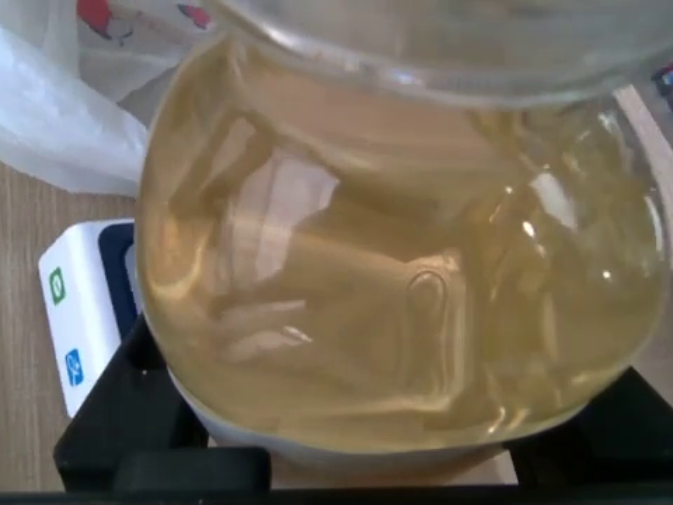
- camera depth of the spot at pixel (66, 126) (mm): 230
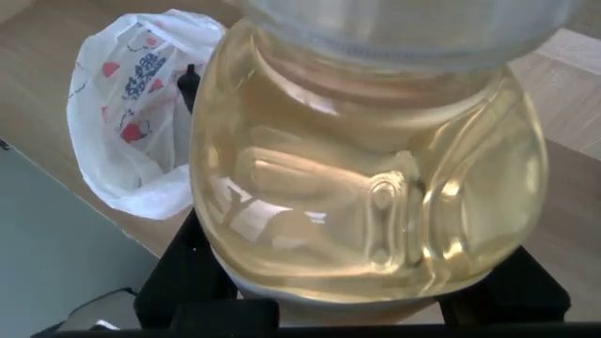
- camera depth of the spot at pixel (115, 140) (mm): 446
